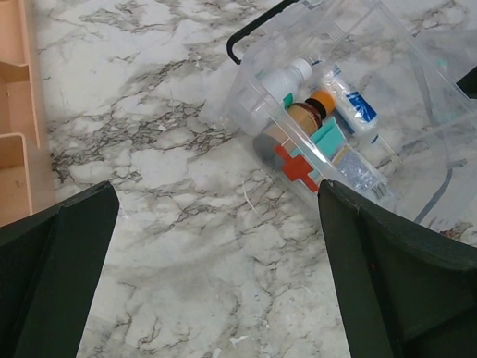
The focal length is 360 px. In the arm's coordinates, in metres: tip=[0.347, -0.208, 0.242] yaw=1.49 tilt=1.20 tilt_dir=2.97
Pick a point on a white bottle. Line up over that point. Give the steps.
White bottle: at (281, 82)
Where the gripper would land: (172, 230)
Gap right in the picture: about 0.102 m
Gap up in the picture: about 0.149 m
Picture right, in the arm's axes = (cos(yaw), sin(yaw)) = (cos(1.49), sin(1.49)) = (0.081, 0.997)
Picture up, in the arm's axes = (-sin(yaw), cos(yaw)) = (-0.997, 0.081)
Move = gap right * picture right + gap up * picture up = 0.102 * (0.081, 0.997) + 0.149 * (-0.997, 0.081) = (-0.140, 0.114) m
Target = tip + move = (0.347, -0.208) + (-0.140, 0.114) = (0.207, -0.094) m
Length of the move = sqrt((-0.140)^2 + 0.114^2) = 0.181 m
Lined up before moving (within 0.02 m)? 0.181 >= 0.02, so no
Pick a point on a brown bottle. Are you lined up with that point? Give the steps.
Brown bottle: at (310, 113)
Where the gripper would land: (172, 230)
Gap right in the picture: about 0.133 m
Gap up in the picture: about 0.118 m
Picture right, in the arm's axes = (cos(yaw), sin(yaw)) = (cos(1.49), sin(1.49)) = (0.081, 0.997)
Picture up, in the arm's axes = (-sin(yaw), cos(yaw)) = (-0.997, 0.081)
Move = gap right * picture right + gap up * picture up = 0.133 * (0.081, 0.997) + 0.118 * (-0.997, 0.081) = (-0.107, 0.142) m
Target = tip + move = (0.347, -0.208) + (-0.107, 0.142) = (0.240, -0.066) m
Length of the move = sqrt((-0.107)^2 + 0.142^2) = 0.178 m
Lined up (within 0.02 m)? 0.178 >= 0.02, so no
